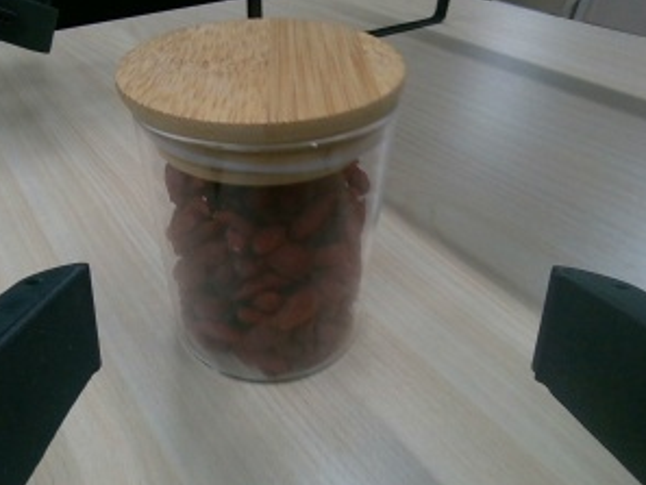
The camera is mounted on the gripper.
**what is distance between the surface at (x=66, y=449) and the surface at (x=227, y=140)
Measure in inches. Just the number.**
5.0

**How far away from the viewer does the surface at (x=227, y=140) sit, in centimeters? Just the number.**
12.9

